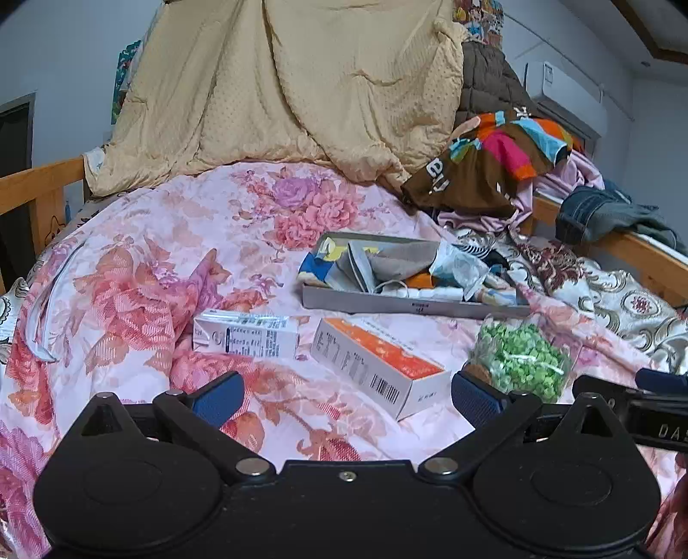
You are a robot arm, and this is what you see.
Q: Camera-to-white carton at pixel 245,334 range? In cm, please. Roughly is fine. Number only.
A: 31
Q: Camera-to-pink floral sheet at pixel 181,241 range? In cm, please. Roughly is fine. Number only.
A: 48
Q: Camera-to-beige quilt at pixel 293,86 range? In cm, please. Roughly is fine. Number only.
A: 89
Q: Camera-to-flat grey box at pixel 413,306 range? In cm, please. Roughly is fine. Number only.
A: 44
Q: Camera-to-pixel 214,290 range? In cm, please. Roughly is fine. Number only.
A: 42
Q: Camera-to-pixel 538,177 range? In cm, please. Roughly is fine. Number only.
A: 69
